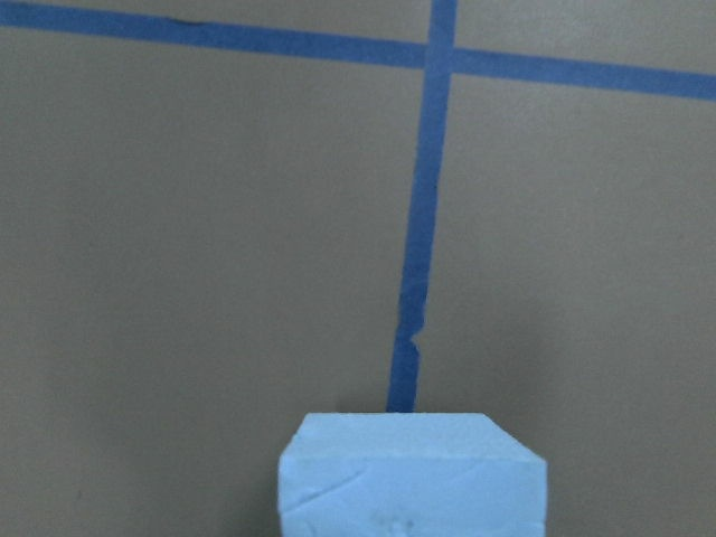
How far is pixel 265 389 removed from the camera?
0.19 metres

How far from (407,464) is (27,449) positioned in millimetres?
150

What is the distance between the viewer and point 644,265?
0.19 m

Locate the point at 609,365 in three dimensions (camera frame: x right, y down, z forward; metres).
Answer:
(0.091, 0.036, 0.188)

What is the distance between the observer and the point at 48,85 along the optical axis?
0.646 ft

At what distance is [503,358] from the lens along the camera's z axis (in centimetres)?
18.9

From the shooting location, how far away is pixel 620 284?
7.50 inches

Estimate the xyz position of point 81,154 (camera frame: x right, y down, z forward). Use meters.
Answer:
(-0.105, -0.042, 0.195)

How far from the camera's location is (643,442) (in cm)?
18.6

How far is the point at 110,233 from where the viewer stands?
19.2cm

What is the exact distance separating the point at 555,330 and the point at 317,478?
111 millimetres

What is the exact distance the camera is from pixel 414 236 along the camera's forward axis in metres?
0.19

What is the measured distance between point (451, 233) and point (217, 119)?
98 millimetres

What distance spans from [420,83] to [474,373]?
0.364ft

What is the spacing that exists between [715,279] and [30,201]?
0.842 feet

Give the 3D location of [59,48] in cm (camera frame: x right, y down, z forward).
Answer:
(-11.5, -8.4, 19.8)

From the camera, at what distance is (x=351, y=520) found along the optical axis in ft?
0.39

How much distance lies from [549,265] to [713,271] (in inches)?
2.38
